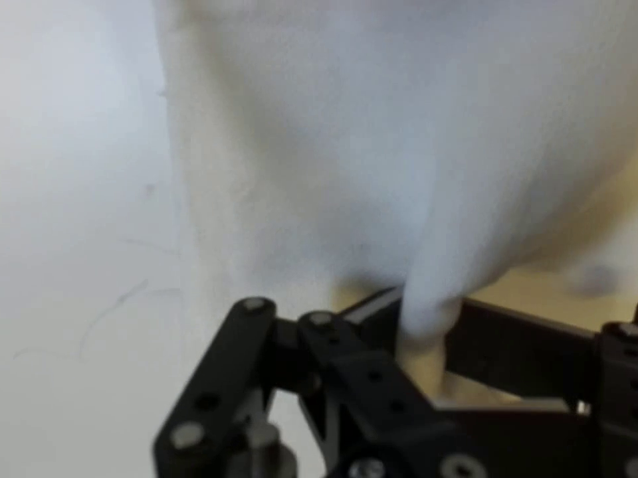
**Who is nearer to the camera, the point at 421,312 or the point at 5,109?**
the point at 421,312

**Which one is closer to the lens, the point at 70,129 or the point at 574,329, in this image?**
the point at 574,329

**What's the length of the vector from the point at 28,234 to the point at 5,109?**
0.043m

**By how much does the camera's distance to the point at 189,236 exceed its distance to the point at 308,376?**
0.046m

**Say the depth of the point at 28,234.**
0.177m

